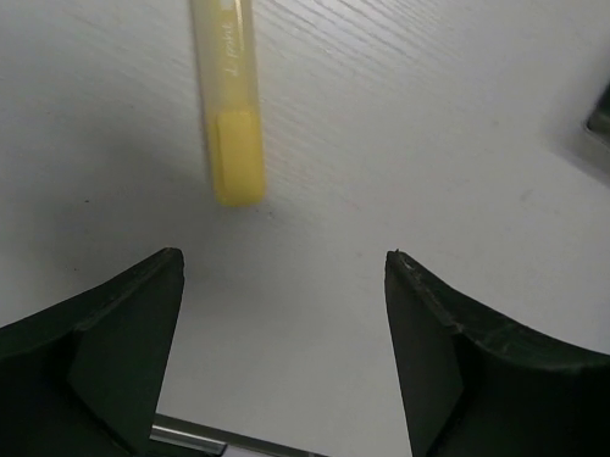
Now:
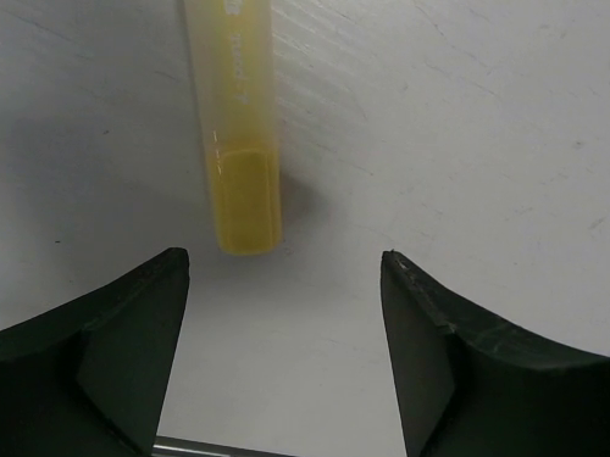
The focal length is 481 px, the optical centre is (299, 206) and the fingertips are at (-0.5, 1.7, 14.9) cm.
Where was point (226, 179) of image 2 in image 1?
[223, 133]
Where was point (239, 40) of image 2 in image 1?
[231, 28]
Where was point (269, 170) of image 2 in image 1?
[255, 129]
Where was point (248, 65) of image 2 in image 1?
[237, 47]
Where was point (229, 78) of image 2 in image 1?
[224, 55]
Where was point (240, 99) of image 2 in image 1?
[232, 72]
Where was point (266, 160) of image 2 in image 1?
[254, 122]
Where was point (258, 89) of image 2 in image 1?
[245, 66]
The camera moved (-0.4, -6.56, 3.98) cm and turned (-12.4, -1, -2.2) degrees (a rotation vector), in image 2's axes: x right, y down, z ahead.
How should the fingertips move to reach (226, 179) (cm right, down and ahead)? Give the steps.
Same point in image 1: (223, 133)
Lens distortion: small
Without the rotation = (223, 133) rotated by (12.4, 1, 2.2) degrees = (232, 18)
Disparity in y = 18 - 179 = -161 px
Pixels from centre = 18 - 206 = -188 px
Depth = (focal length * move down - pixels from centre * move ahead) / disparity = (481 * (-6.56) - (-188) * 3.98) / (-161) = (-3155.36 - (-748.24)) / (-161) = -2407.12 / (-161) = 15.0 cm
Right of the camera = (x - centre x) * depth / focal length = (226 - 299) * 15.0 / 481 = -2.3 cm
Down from the camera = (y - centre y) * depth / focal length = (179 - 206) * 15.0 / 481 = -0.8 cm
Offset = (right, down, depth) - fingertips = (-2.3, -0.8, 15.0) - (-0.5, 1.7, 14.9) = (-1.8, -2.5, 0.1) cm
Between the fingers? no
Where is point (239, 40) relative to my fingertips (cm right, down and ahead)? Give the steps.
Same point in image 1: (231, 28)
Lens distortion: small
Without the rotation = (231, 28) rotated by (12.4, 1, 2.2) degrees = (242, -105)
Disparity in y = -105 - 40 = -145 px
Pixels from centre = -105 - 206 = -311 px
Depth = (focal length * move down - pixels from centre * move ahead) / disparity = (481 * (-6.56) - (-311) * 3.98) / (-145) = (-3155.36 - (-1237.78)) / (-145) = -1917.58 / (-145) = 13.2 cm
Right of the camera = (x - centre x) * depth / focal length = (239 - 299) * 13.2 / 481 = -1.6 cm
Down from the camera = (y - centre y) * depth / focal length = (40 - 206) * 13.2 / 481 = -4.6 cm
Offset = (right, down, depth) - fingertips = (-1.6, -4.6, 13.2) - (-0.5, 1.7, 14.9) = (-1.1, -6.3, -1.7) cm
Between the fingers? no
